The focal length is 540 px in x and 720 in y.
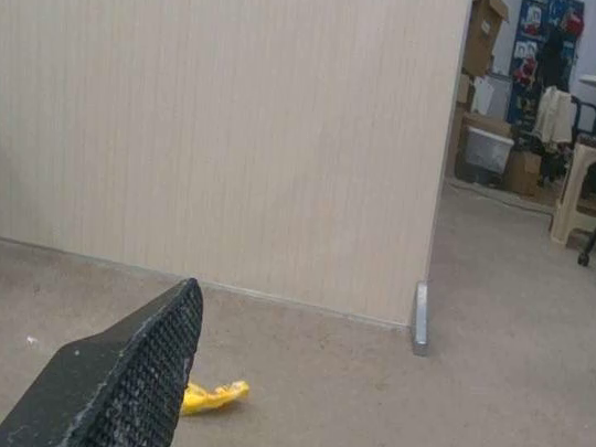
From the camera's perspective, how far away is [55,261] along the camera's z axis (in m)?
1.487

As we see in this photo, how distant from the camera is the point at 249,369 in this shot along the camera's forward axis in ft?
3.852

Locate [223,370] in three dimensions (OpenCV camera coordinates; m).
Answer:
(-0.155, 0.235, 1.158)

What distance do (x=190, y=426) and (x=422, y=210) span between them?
0.708m

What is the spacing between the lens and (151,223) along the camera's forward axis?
1.508 m

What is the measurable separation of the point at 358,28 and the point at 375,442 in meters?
0.704

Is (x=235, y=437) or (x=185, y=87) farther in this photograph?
(x=185, y=87)

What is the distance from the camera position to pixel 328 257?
1.447 m

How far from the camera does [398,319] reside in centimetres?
146.1

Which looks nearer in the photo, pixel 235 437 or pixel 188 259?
pixel 235 437

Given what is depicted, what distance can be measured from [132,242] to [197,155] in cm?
27.8

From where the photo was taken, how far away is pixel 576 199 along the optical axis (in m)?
2.585

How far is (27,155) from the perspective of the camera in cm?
149.4

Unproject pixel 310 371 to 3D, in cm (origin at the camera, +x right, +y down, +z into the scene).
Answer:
(3.0, 25.1, 120.5)

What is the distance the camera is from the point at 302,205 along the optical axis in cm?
141.6

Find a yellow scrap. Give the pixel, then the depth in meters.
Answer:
[213,395], 1.008 meters

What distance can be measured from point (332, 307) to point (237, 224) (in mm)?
305
